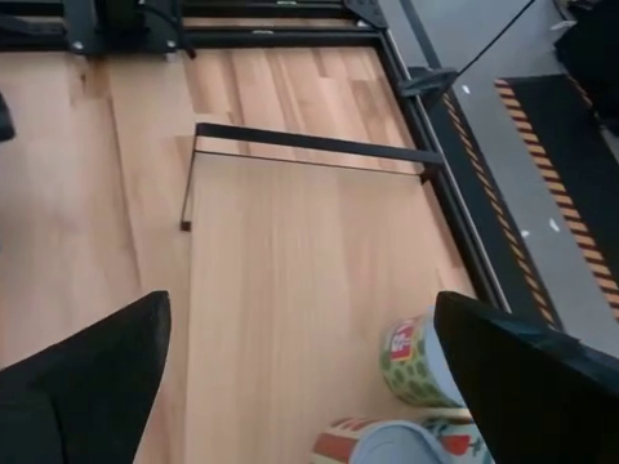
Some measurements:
(1) The shelf board at (299, 297) closer than 5 in to the lens?
Solution: no
(2) Which is nearer in depth, the surface at (529, 362) or the surface at (90, 26)? Answer in a sentence.
Solution: The closer one is the surface at (529, 362).
(3) Between the surface at (40, 219) and the surface at (482, 126), which is nearer the lens? Answer in a sentence.
Solution: The surface at (40, 219) is closest.
(4) Depth check: which is nearer the camera, the surface at (1, 293) or the surface at (424, 30)? Answer in a sentence.
Solution: The surface at (1, 293) is nearer.
